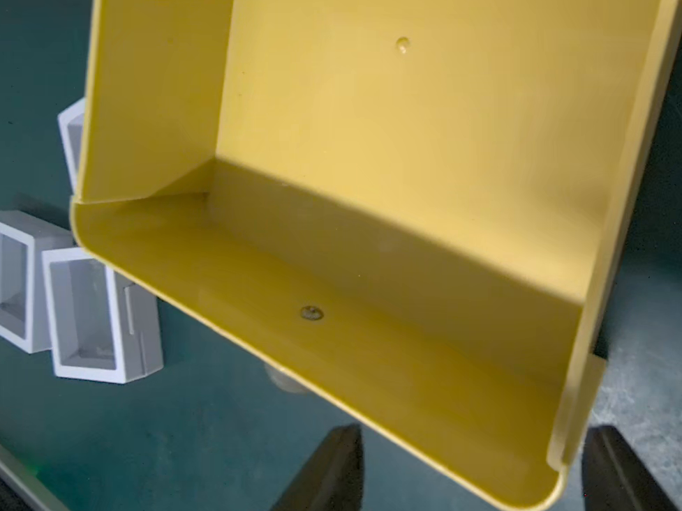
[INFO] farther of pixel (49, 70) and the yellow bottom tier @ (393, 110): Pixel (49, 70)
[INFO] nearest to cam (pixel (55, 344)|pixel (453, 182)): Pixel (453, 182)
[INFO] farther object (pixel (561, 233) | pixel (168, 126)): Pixel (168, 126)
